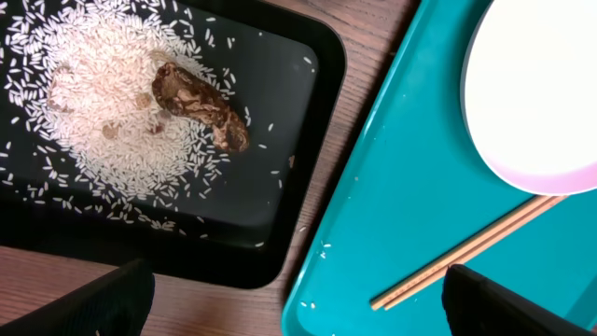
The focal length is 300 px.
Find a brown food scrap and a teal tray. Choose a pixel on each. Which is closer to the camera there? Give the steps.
Brown food scrap: at (185, 94), depth ≈ 18.8 cm
Teal tray: at (420, 195), depth ≈ 25.2 cm
Compare the depths: 18.8 < 25.2
Answer: brown food scrap
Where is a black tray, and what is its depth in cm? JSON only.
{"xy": [249, 211], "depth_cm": 24.2}
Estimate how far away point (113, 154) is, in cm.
21.6
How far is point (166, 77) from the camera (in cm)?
18.7
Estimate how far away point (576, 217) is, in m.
0.274
